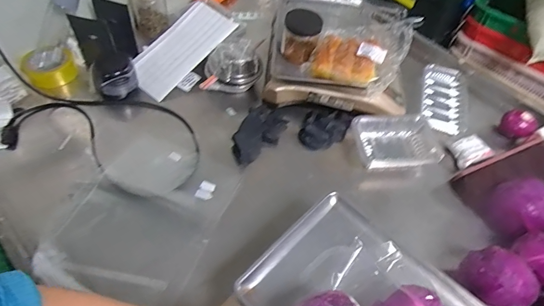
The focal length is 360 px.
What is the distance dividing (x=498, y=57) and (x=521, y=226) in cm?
123.9

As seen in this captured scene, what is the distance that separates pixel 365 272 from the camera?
532 mm

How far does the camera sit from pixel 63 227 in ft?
2.134

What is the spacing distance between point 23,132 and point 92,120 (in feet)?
0.457

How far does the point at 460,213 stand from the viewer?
29.54 inches

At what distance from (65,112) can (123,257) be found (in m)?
0.395

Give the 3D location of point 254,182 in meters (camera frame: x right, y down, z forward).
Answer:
(-0.036, 0.061, 0.755)

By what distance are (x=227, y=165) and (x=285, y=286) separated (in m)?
0.311

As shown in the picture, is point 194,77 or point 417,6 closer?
point 194,77

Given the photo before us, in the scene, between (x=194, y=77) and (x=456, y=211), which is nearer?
(x=456, y=211)

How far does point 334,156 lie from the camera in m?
0.828

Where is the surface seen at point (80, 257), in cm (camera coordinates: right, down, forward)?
(-33.5, 18.2, 63.0)

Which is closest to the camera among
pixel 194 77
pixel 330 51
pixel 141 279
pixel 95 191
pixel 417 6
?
pixel 141 279

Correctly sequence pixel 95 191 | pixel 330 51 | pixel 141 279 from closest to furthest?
pixel 141 279
pixel 95 191
pixel 330 51

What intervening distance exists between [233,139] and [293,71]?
0.209 metres

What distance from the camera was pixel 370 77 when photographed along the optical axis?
74.4 centimetres

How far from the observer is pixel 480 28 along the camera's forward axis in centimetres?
160.7

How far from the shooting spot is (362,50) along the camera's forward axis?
2.515 ft

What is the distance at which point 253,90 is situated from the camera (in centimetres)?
89.1

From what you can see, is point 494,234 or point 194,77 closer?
point 494,234

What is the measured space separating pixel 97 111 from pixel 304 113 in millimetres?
483

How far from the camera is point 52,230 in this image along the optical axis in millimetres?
643

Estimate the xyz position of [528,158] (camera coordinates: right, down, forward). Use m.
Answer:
(0.571, 0.012, 0.801)
